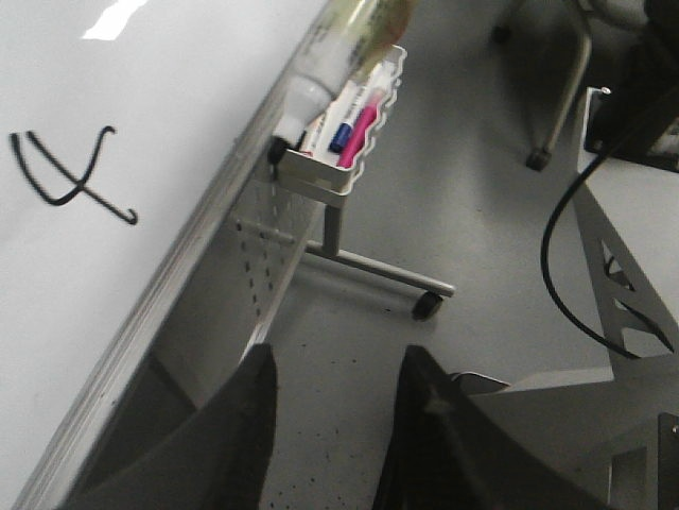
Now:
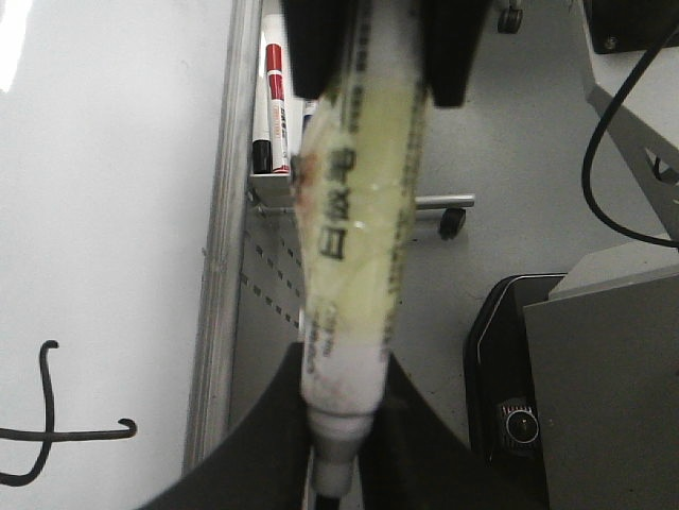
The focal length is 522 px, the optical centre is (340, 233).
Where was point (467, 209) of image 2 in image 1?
[444, 299]
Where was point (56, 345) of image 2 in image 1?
[113, 132]
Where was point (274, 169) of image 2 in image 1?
[301, 150]
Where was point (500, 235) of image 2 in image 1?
[466, 334]
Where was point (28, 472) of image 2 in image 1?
[57, 198]
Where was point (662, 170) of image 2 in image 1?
[614, 270]
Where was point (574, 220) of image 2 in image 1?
[537, 347]
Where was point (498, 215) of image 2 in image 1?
[470, 316]
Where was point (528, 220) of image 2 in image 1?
[496, 331]
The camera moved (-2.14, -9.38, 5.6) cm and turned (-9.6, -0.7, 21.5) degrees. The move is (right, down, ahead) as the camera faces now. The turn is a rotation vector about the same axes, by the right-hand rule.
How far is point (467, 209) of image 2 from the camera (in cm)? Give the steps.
Same point in image 1: (444, 299)
Lens distortion: small
Corrected for the turn = (444, 299) rotated by (9.6, 0.7, -21.5) degrees = (451, 169)
Disparity in y = 169 - 209 = -40 px
Pixels from centre = 169 - 233 = -64 px
Depth = (focal length × move down - pixels from centre × move ahead) / disparity = (522 × (-9.38) - (-64) × 5.6) / (-40) = (-4896.36 - (-358.4)) / (-40) = -4537.96 / (-40) = 113.4 cm
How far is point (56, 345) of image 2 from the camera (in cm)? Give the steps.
Same point in image 1: (113, 132)
Lens distortion: small
Corrected for the turn = (113, 132) rotated by (9.6, 0.7, -21.5) degrees = (75, 134)
Disparity in y = 134 - 345 = -211 px
Pixels from centre = 134 - 233 = -99 px
Depth = (focal length × move down - pixels from centre × move ahead) / disparity = (522 × (-9.38) - (-99) × 5.6) / (-211) = (-4896.36 - (-554.4)) / (-211) = -4341.96 / (-211) = 20.6 cm
